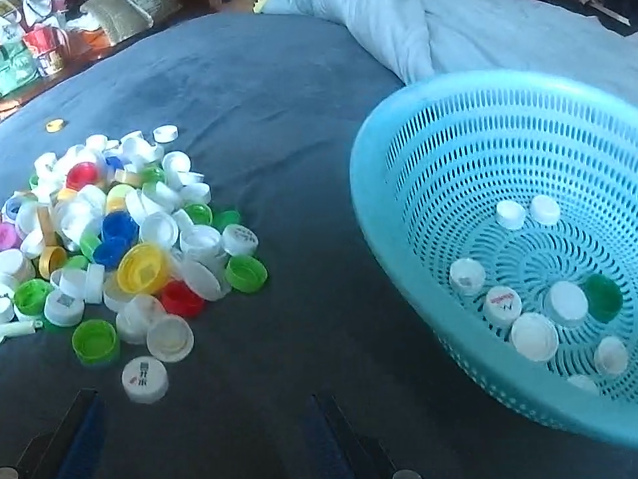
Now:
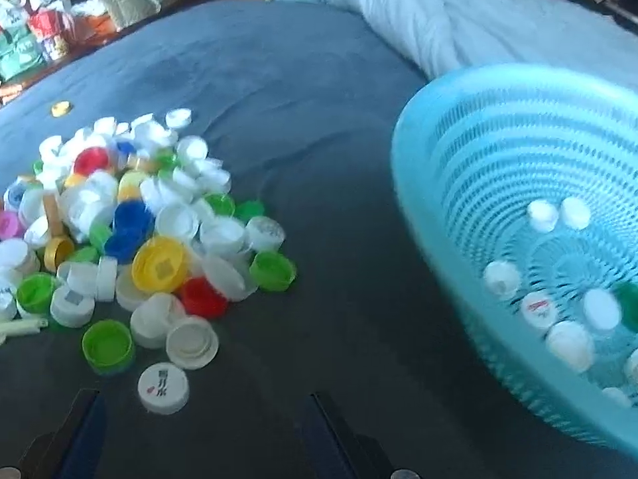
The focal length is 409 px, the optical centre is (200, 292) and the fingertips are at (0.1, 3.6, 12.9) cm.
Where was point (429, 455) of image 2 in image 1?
[403, 444]
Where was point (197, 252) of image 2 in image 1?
[176, 257]
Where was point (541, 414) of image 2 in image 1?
[502, 400]
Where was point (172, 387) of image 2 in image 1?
[152, 378]
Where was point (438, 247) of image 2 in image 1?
[391, 249]
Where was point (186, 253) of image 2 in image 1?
[166, 259]
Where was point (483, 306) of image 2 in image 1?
[437, 303]
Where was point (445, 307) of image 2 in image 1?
[406, 304]
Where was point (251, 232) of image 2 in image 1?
[227, 238]
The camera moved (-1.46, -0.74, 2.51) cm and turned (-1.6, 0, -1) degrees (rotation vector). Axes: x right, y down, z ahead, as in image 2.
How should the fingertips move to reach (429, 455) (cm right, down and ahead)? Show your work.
In image 1: (403, 444)
Lens distortion: too large to triangulate
Estimated depth: about 17.9 cm
Right of the camera: about 12.1 cm
Down from the camera: about 8.6 cm
Offset = (right, down, depth) - fingertips = (12.1, 8.6, 17.9) - (0.1, 3.6, 12.9) = (12.0, 5.0, 5.0) cm
Between the fingers? no
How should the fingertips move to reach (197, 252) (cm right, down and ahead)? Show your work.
In image 1: (176, 257)
Lens distortion: small
Without the rotation = (176, 257) rotated by (1.6, 0, 1) degrees = (177, 245)
Shift in x = 177 - 197 = -20 px
Pixels from centre = 177 - 200 = -23 px
Depth = (focal length * move right - pixels from centre * move ahead) / shift = (409 * (-1.46) - (-23) * 2.51) / (-20) = (-597.14 - (-57.73)) / (-20) = -539.41 / (-20) = 27.0 cm
Right of the camera = (x - centre x) * depth / focal length = (197 - 200) * 27.0 / 409 = -0.2 cm
Down from the camera = (y - centre y) * depth / focal length = (252 - 292) * 27.0 / 409 = -2.6 cm
Offset = (right, down, depth) - fingertips = (-0.2, -2.6, 27.0) - (0.1, 3.6, 12.9) = (-0.3, -6.2, 14.1) cm
Between the fingers? no
